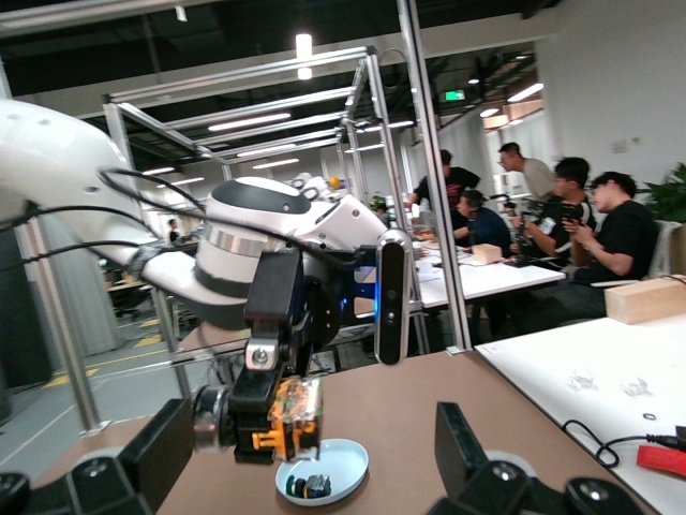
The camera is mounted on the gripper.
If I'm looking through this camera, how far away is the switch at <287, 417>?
259 mm.
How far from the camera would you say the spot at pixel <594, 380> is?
The camera is 969 mm from the spot at pixel <594, 380>.
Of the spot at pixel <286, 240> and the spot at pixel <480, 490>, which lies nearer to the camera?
The spot at pixel <480, 490>, by the look of it.
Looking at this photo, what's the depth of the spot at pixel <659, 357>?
Looks like 1019 mm.
